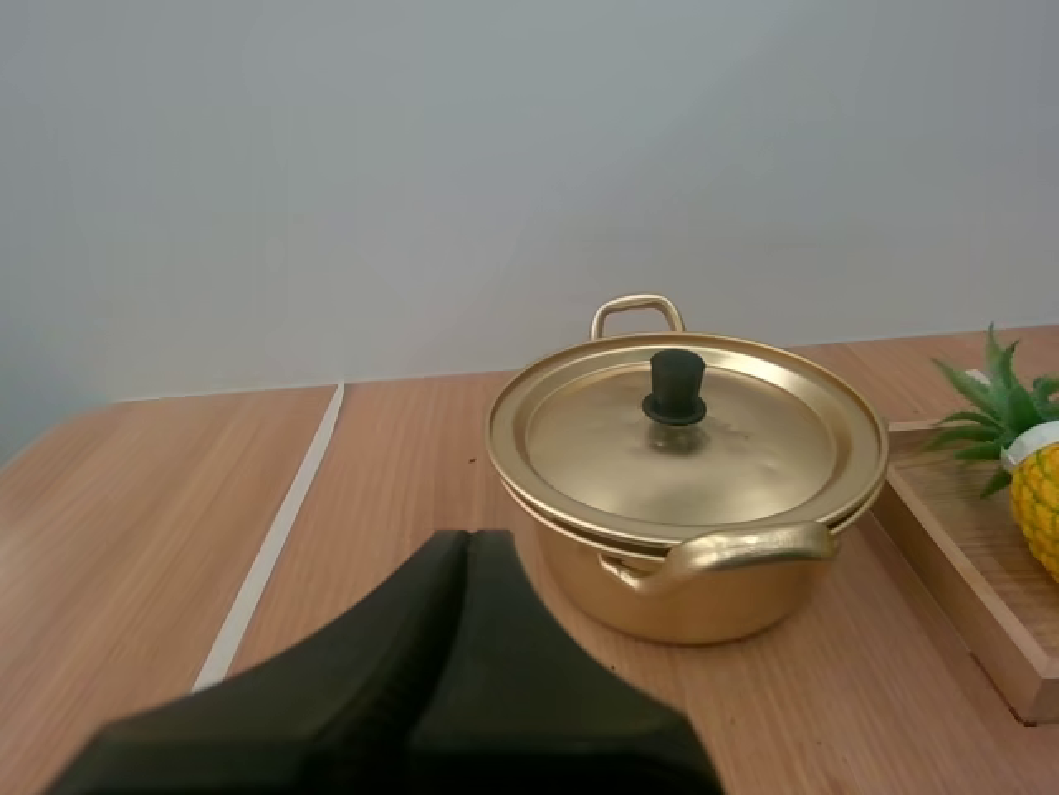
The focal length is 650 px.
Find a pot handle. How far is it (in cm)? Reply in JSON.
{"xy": [722, 550], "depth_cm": 20.6}
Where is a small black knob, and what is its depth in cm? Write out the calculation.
Pixel: (674, 404)
Edges: (674, 350), (674, 424)
Span in the image = 424 - 350 = 74 px
True span: about 3.2 cm
Depth = focal length * true span / span in the image = 650 * 3.2 / 74 = 28.1 cm
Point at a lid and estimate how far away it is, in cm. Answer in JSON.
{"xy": [656, 439], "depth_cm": 26.7}
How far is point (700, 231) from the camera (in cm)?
45.3
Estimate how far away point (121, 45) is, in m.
0.38
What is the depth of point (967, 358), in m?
0.46
